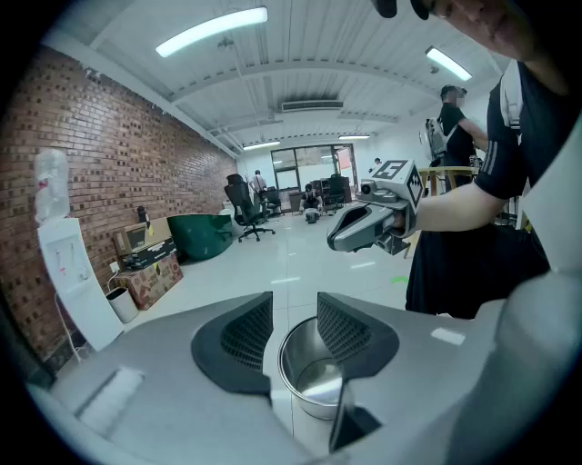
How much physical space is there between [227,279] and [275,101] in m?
3.45

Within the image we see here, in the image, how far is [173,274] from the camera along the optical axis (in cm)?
113.5

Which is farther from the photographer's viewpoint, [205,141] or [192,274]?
[205,141]

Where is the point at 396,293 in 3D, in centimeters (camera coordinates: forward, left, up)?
(70.2, -64.8, -41.9)

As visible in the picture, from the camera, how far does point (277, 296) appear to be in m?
0.90

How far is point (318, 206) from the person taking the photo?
3.33m

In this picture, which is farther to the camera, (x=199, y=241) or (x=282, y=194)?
(x=282, y=194)

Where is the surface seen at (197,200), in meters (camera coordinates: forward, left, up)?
(2.373, 1.899, 0.549)

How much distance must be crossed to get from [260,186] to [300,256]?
10.050ft

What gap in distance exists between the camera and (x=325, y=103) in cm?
241.2

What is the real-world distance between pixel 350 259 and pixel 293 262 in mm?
566

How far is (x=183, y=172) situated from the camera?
1957 millimetres

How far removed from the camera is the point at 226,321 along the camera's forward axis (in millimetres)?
56

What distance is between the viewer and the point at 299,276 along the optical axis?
3.643 feet

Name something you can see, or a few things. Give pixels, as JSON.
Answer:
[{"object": "wastebasket", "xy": [313, 378]}]

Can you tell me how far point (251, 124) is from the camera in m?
3.04

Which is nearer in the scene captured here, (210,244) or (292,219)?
(210,244)

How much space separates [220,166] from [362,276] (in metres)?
4.20
